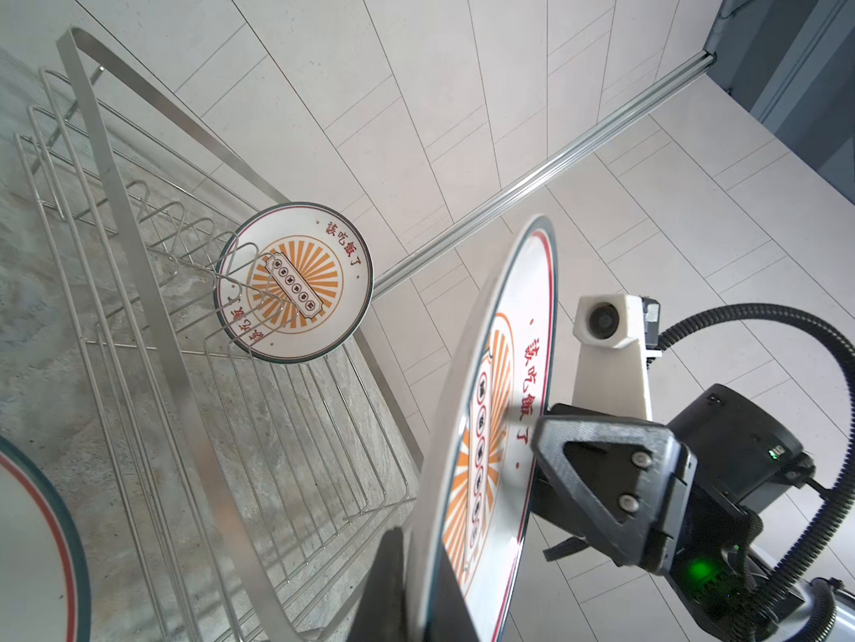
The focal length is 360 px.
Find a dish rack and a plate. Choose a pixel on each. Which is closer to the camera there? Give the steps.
Dish rack: at (262, 464), depth ≈ 35.6 cm
Plate: at (294, 266), depth ≈ 40.8 cm
Comparison: 35.6 < 40.8
Closer: dish rack
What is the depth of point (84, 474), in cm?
22.0
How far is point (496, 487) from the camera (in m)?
0.172
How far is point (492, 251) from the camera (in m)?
0.872
